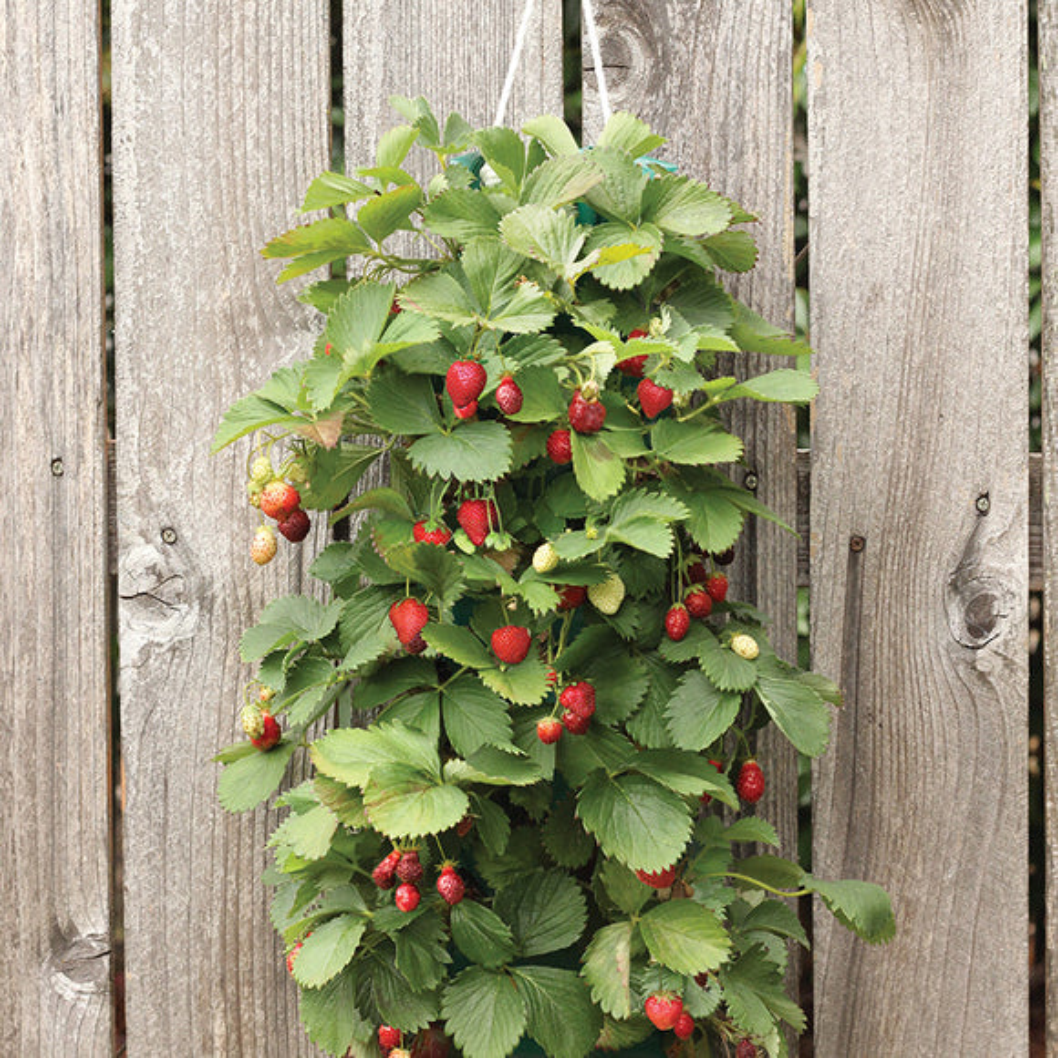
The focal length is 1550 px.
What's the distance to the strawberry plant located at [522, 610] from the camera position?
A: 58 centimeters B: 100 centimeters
B: 100 centimeters

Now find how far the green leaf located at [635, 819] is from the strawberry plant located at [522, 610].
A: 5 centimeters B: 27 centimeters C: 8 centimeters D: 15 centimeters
D: 15 centimeters

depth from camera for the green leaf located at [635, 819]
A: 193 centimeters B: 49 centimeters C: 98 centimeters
C: 98 centimeters

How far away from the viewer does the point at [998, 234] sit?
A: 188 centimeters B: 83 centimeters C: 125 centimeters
C: 125 centimeters

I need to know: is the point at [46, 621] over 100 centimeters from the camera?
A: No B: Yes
B: Yes

